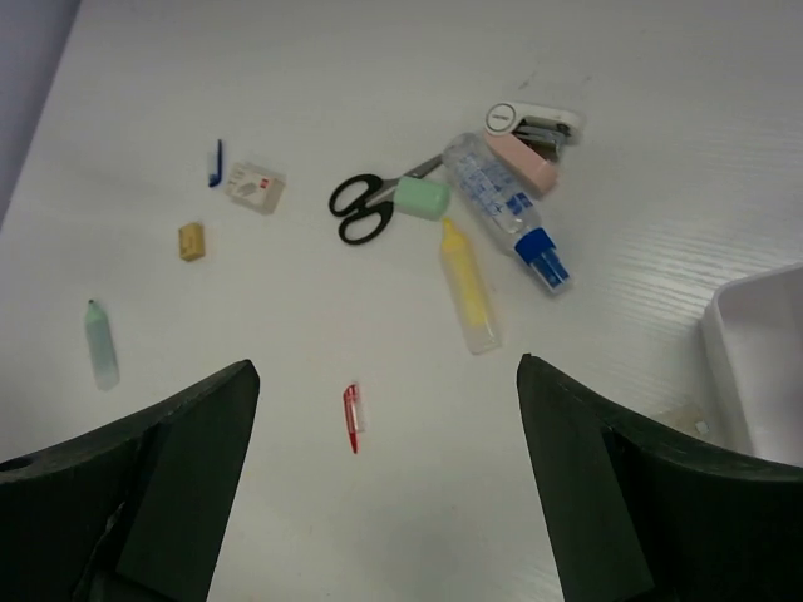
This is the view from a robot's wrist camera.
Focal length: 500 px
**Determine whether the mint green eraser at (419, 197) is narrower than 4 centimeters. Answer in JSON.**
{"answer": true}

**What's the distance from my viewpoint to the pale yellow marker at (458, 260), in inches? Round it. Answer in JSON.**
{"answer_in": 14}

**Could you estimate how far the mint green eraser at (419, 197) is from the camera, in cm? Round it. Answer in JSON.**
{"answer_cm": 37}

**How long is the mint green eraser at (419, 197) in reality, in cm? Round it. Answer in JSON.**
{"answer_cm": 4}

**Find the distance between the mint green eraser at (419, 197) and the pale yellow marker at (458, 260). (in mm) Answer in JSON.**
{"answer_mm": 58}

